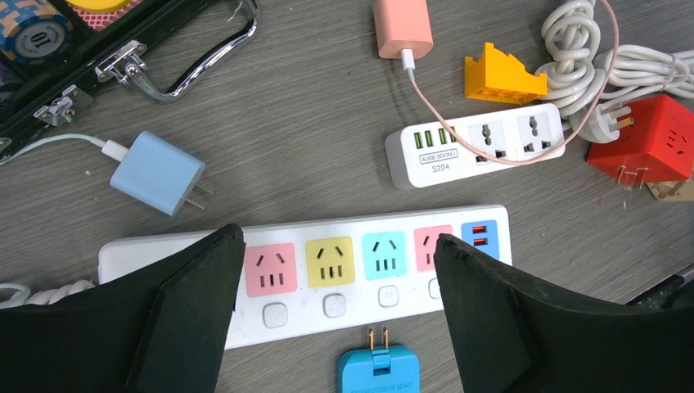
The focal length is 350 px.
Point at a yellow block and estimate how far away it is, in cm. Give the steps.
Location: (499, 82)
Endpoints: (464, 68), (547, 78)
Apparent span = √((547 - 464)² + (78 - 68)²) = 84 px
Actual span ≈ 7.2 cm
Distance from the camera = focal length × actual span / apparent span = 350 × 7.2 / 84 = 30.0 cm
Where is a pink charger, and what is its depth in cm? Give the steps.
Location: (401, 15)
Endpoints: (376, 29), (430, 29)
Apparent span = 430 - 376 = 54 px
Actual span ≈ 4.4 cm
Distance from the camera = focal length × actual span / apparent span = 350 × 4.4 / 54 = 28.5 cm
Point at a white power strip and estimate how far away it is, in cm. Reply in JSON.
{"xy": [514, 134], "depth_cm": 29.9}
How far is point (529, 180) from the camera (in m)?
0.338
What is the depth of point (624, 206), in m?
0.371
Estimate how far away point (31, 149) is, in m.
0.230
